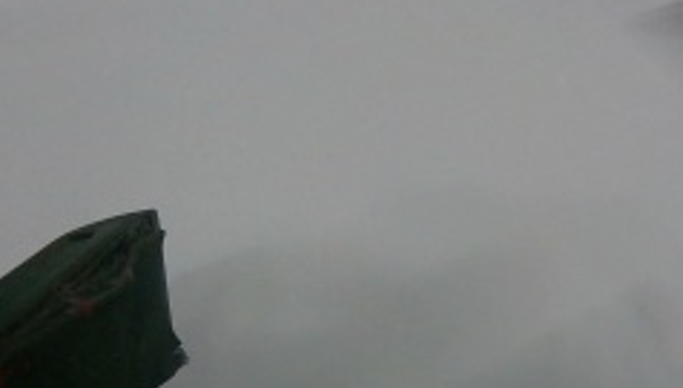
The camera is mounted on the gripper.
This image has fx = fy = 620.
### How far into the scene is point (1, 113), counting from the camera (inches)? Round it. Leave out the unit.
6

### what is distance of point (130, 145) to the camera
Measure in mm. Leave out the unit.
152

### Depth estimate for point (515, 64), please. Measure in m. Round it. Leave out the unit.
0.18

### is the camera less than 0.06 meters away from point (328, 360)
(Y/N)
N

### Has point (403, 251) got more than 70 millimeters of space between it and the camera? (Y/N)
Y

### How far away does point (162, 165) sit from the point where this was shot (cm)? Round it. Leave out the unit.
15

